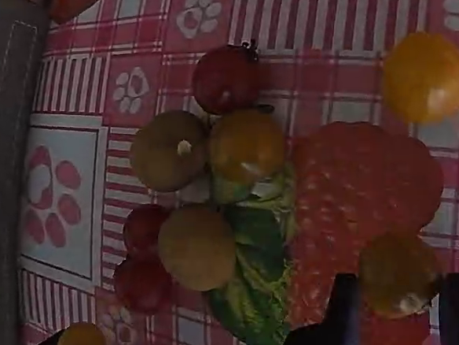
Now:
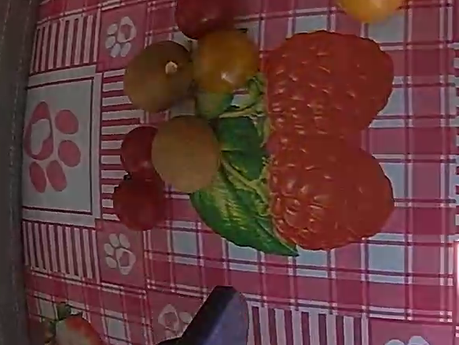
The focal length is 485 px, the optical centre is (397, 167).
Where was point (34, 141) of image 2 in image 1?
[33, 187]
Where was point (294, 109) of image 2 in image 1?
[324, 211]
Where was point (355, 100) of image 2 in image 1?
[396, 210]
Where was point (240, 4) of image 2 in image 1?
[269, 75]
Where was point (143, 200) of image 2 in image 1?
[147, 286]
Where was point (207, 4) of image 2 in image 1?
[230, 76]
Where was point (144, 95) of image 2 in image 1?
[152, 175]
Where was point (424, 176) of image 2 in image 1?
out of view
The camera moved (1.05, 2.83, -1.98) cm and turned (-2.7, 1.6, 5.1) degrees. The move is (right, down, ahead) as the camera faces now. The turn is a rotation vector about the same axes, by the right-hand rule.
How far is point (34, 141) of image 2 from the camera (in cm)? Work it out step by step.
Match in image 1: (33, 187)
Lens distortion: too large to triangulate
Depth ≈ 18.9 cm
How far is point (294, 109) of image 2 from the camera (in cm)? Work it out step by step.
Match in image 1: (324, 211)
Lens distortion: small
Corrected for the turn = (324, 211) rotated by (2.7, -1.6, -5.1) degrees = (314, 195)
Shift in y = 195 - 109 = 86 px
Pixels from centre = 195 - 167 = 28 px
Depth = (focal length * move down - pixels from centre * move ahead) / shift = (485 * 2.83 - 28 * (-1.98)) / 86 = (1372.55 - (-55.44)) / 86 = 1427.99 / 86 = 16.6 cm
